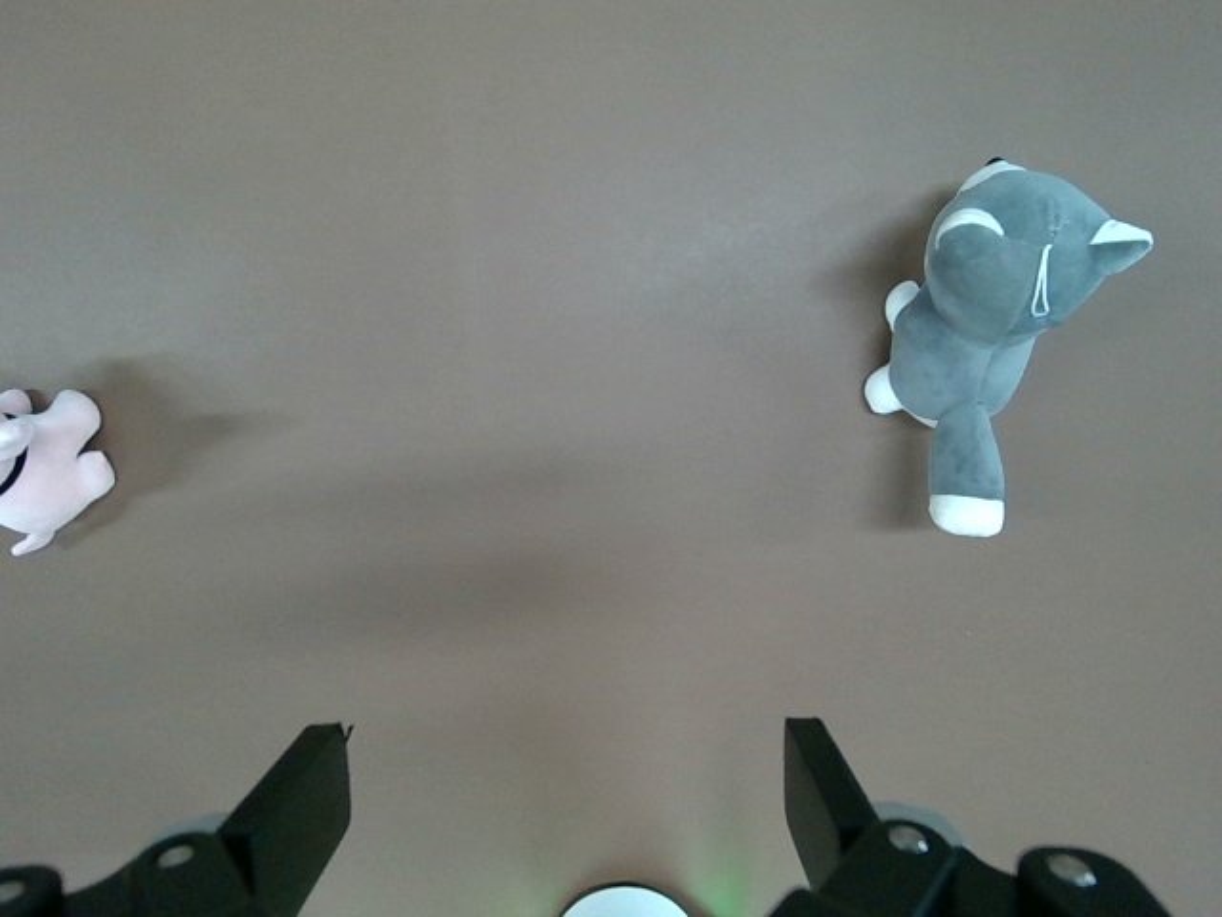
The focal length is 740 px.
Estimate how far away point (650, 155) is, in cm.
60.0
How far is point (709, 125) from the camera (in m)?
0.596
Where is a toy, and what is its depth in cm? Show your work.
Position in the image: (48, 482)
Edge pixels: (57, 396), (57, 530)
Apparent span = 530 - 396 = 134 px
Actual span ~ 11.2 cm
Distance from the camera = focal length * actual span / apparent span = 740 * 11.2 / 134 = 61.9 cm
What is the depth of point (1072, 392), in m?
0.630
